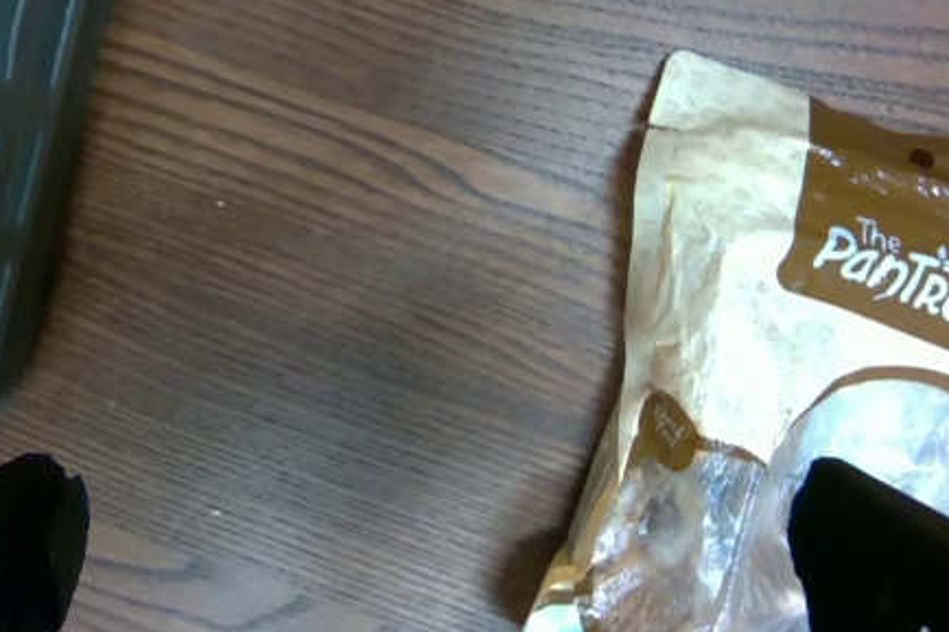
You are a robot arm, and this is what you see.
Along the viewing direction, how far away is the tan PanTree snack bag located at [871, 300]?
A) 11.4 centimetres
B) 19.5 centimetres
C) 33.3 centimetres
B) 19.5 centimetres
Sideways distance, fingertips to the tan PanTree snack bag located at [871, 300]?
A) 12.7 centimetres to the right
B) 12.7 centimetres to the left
A) 12.7 centimetres to the right
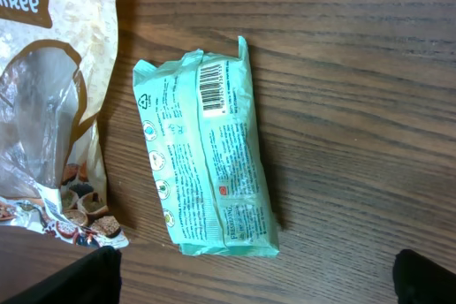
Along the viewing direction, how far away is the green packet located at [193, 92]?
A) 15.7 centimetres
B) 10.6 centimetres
A) 15.7 centimetres
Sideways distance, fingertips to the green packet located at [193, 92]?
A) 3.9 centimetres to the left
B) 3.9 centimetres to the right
A) 3.9 centimetres to the left
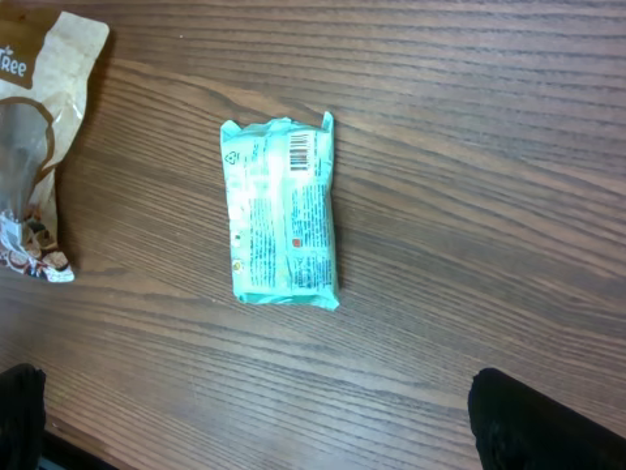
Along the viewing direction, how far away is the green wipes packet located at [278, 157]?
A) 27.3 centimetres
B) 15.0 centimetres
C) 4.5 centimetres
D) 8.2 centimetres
A) 27.3 centimetres
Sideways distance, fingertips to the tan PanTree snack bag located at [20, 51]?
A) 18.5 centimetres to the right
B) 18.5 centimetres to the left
B) 18.5 centimetres to the left
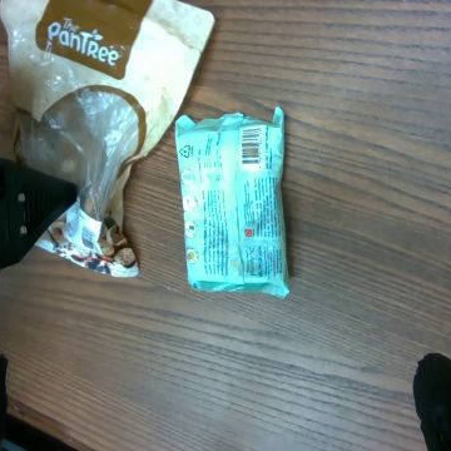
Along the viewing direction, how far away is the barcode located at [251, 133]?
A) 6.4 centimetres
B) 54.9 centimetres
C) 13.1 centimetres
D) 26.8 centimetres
D) 26.8 centimetres
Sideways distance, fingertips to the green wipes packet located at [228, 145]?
0.4 centimetres to the right
